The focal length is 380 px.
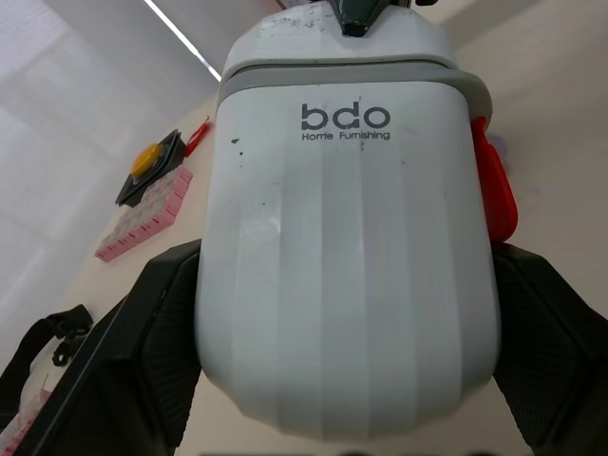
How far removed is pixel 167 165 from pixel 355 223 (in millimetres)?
507

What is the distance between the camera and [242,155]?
8.0 centimetres

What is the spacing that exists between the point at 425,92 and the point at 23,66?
87.0 cm

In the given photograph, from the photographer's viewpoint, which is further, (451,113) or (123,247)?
(123,247)

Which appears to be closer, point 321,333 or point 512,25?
point 321,333

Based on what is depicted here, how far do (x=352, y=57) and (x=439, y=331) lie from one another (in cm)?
6.2

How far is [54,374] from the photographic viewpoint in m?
0.41

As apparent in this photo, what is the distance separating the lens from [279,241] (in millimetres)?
70

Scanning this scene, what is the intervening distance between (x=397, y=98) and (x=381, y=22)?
0.93 inches

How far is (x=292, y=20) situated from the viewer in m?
0.09

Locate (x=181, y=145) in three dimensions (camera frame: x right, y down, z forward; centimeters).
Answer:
(-19.0, -12.8, 57.6)

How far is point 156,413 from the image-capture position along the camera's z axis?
62mm

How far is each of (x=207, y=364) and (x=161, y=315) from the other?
0.01 metres

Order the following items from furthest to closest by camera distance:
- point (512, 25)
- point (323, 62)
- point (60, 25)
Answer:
point (60, 25) > point (512, 25) > point (323, 62)

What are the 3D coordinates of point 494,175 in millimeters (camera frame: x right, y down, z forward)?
(47, -13, 91)

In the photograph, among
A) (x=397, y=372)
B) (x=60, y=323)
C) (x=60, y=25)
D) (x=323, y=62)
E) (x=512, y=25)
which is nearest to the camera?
(x=397, y=372)

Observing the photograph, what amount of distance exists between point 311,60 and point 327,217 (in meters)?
0.04

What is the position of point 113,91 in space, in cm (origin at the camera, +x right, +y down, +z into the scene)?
(-42.4, -30.3, 81.4)

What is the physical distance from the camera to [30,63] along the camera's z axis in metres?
0.70

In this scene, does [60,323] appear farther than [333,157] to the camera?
Yes

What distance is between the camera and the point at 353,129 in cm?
7.8

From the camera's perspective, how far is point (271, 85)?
85mm

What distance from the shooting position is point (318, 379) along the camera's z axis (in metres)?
0.06
